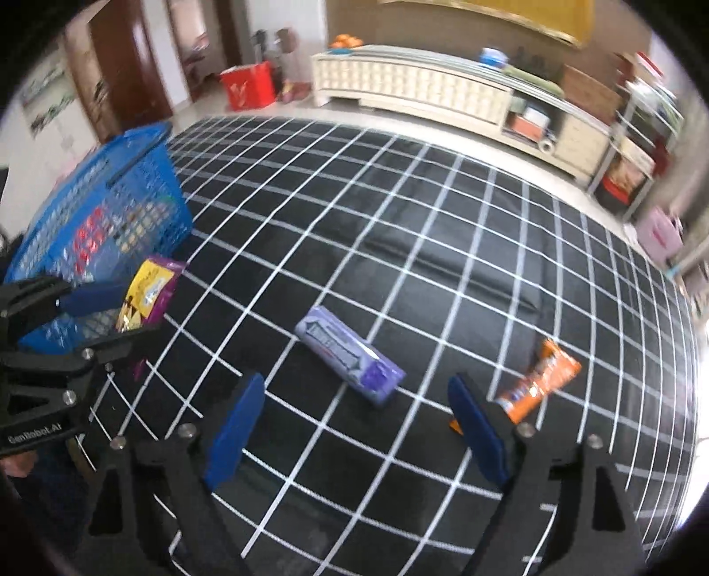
[INFO] the purple pack near 351,353 max extent: 0.079 m.
[INFO] the purple pack near 351,353 width, estimated: 0.028 m.
[INFO] Euclidean the orange wrapped bar near 537,381–the purple pack near 351,353: 0.132 m.
[INFO] the purple pack near 351,353 distance from lens: 0.174 m.
